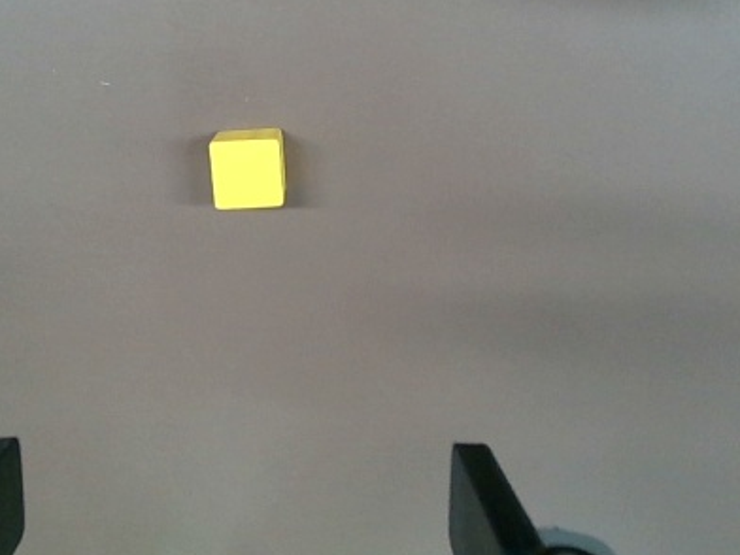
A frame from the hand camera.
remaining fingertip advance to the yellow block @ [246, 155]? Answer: 359 mm forward.
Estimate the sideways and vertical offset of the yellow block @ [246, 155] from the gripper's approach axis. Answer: 18 mm left and 46 mm up.
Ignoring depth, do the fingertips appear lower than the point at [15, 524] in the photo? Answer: No.
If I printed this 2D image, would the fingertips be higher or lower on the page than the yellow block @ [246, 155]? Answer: Lower.
